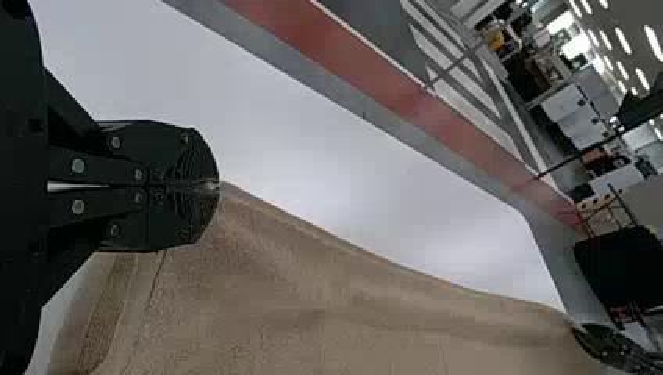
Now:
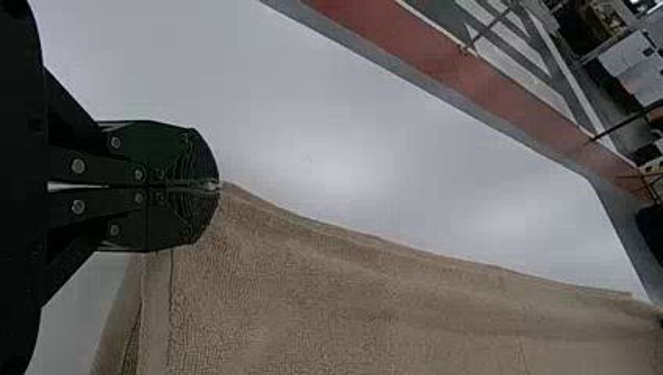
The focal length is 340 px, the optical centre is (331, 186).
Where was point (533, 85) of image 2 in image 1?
[485, 125]
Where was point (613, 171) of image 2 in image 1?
[554, 206]
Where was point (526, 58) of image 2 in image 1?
[479, 100]
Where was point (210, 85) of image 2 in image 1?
[202, 119]
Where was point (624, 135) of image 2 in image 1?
[563, 174]
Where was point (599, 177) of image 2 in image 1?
[542, 211]
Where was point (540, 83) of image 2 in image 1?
[490, 124]
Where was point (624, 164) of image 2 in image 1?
[563, 201]
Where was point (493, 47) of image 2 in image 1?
[450, 89]
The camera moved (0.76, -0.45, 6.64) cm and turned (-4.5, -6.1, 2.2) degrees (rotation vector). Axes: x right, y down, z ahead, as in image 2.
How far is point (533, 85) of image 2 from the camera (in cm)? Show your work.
In image 1: (485, 125)
Lens distortion: small
Without the rotation = (485, 125) rotated by (4.5, 6.1, -2.2) degrees = (531, 86)
Shift in x = 531 - 533 = -2 px, too small to triangulate
Depth by eye: about 432.2 cm
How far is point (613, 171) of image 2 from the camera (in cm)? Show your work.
In image 1: (554, 206)
Lens distortion: small
Without the rotation = (554, 206) rotated by (4.5, 6.1, -2.2) degrees = (610, 170)
Shift in x = 610 - 613 = -3 px, too small to triangulate
Depth by eye: about 465.5 cm
